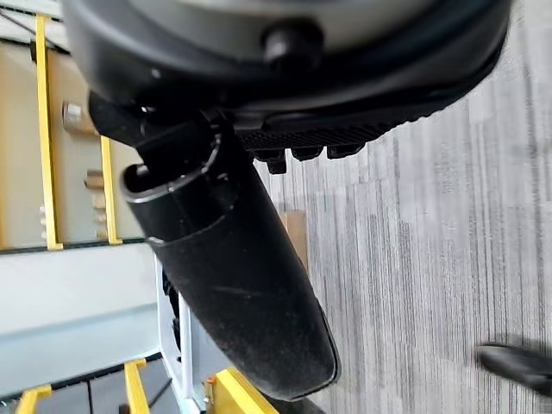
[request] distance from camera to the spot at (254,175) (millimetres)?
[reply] 68 millimetres
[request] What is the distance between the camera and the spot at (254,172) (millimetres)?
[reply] 69 millimetres
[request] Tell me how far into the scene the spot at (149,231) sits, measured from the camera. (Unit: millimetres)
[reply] 61 millimetres
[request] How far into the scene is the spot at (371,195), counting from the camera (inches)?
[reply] 29.3 inches
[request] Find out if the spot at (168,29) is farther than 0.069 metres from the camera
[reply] no
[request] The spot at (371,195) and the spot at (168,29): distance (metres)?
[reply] 0.760 metres
